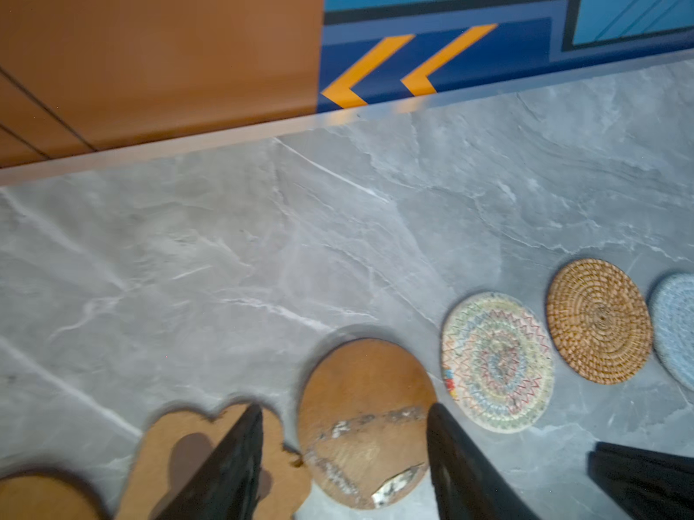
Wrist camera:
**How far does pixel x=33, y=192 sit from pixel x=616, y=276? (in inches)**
Approximately 20.0 in.

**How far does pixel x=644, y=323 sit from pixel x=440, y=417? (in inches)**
Approximately 12.6 in.

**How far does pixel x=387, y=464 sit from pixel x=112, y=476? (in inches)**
Approximately 7.4 in.

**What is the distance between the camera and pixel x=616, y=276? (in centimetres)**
It's 28.4 cm away.

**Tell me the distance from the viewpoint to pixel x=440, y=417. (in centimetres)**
I'd estimate 8.5 cm.

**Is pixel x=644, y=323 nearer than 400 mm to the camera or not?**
Yes

